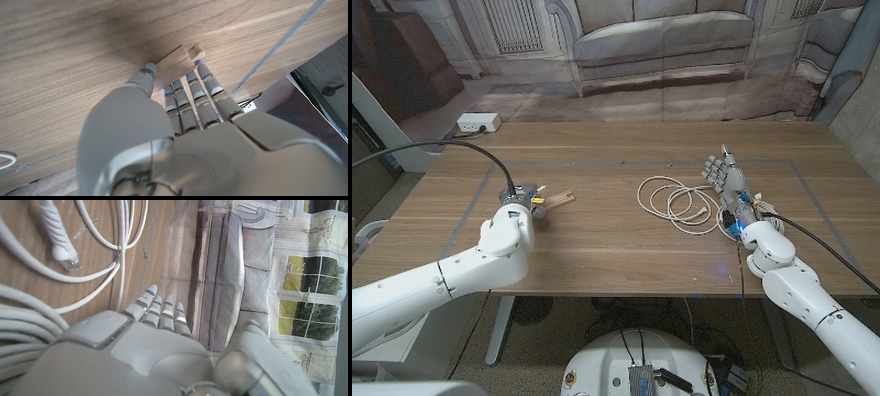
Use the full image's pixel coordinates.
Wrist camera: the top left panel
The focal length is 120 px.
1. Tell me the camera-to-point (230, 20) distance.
13.4 centimetres
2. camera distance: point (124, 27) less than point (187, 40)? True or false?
true
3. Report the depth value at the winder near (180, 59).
12.9 centimetres
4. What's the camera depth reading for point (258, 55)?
22.0 centimetres
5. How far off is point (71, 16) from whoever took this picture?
8.5 centimetres
